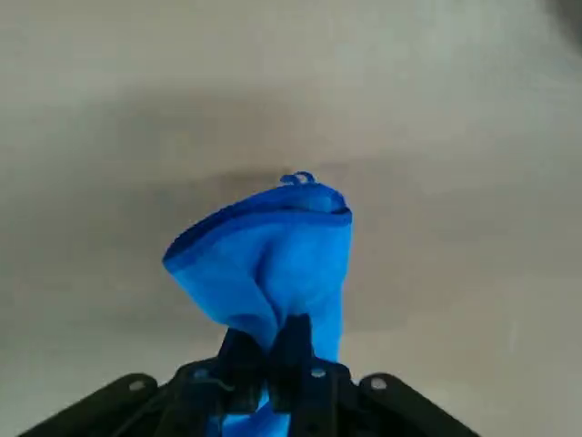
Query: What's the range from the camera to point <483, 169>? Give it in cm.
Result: 25.7 cm
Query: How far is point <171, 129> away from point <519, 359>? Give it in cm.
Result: 36.4 cm
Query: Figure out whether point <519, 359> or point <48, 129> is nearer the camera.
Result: Point <48, 129>
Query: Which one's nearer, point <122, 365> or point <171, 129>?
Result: Point <171, 129>
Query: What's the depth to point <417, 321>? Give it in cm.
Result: 30.9 cm
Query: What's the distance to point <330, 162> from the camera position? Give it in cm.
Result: 25.4 cm
